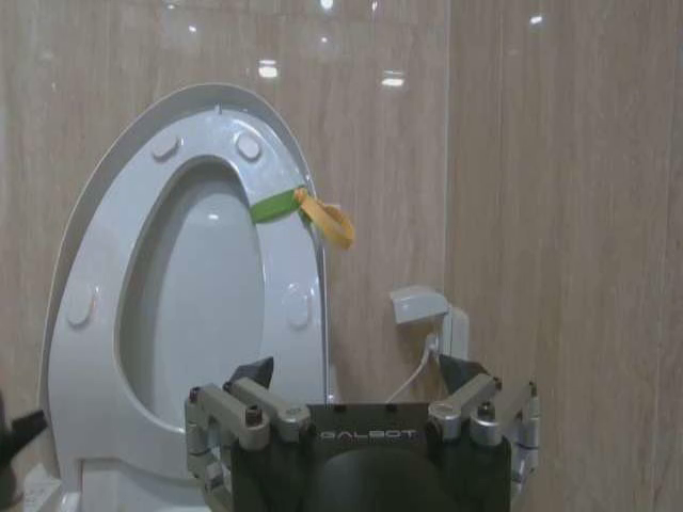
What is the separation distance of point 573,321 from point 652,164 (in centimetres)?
18.6

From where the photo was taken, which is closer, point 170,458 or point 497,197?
point 170,458

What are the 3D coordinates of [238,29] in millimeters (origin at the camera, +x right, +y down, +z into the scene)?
(-260, -427, 844)

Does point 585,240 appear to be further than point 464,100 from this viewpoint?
No

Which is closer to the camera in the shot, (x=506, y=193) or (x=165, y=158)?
(x=165, y=158)

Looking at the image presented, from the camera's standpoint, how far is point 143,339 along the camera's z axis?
50.8 centimetres

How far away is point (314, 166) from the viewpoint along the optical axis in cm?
85.4

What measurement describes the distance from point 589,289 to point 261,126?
51.3cm

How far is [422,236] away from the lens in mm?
873

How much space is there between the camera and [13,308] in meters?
0.79

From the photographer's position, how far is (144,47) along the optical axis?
82.5cm

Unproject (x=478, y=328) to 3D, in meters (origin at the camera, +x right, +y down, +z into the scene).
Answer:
(0.299, 0.111, 0.769)

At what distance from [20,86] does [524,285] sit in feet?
3.75

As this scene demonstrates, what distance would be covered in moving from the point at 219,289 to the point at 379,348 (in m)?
0.43

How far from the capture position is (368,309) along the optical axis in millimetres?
855

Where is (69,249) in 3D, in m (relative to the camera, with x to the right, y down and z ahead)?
(-0.394, -0.013, 0.492)

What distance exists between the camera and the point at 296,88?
2.805 ft

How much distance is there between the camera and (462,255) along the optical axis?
0.87 meters

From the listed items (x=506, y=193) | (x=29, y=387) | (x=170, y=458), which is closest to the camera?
(x=170, y=458)

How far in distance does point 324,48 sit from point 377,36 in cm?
13.5

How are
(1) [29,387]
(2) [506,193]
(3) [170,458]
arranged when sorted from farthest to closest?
1. (1) [29,387]
2. (2) [506,193]
3. (3) [170,458]

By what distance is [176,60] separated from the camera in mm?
831

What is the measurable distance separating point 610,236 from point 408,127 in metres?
0.54
